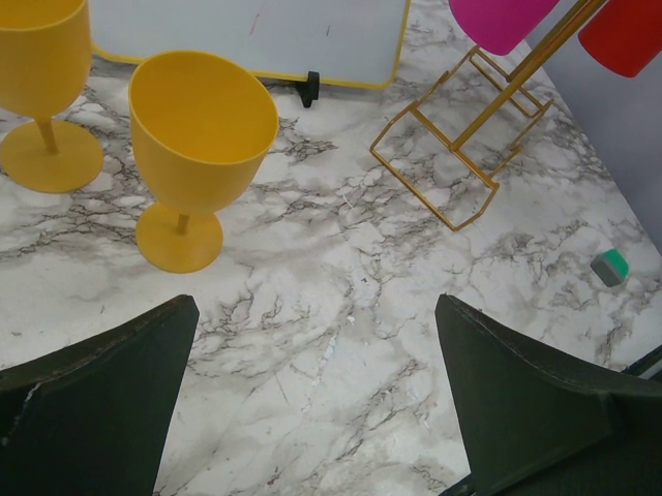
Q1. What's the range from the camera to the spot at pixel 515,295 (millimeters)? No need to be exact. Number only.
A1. 510

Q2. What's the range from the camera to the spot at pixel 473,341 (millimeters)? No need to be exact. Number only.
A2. 111

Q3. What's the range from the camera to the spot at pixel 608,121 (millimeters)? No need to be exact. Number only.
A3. 744

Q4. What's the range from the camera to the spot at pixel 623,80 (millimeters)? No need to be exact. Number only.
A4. 716

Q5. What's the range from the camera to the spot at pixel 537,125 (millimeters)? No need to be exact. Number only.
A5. 703

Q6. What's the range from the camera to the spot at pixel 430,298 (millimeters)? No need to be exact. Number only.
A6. 453

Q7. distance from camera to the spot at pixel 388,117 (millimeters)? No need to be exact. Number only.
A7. 548

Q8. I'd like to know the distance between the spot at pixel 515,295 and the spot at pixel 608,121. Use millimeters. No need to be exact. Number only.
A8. 471

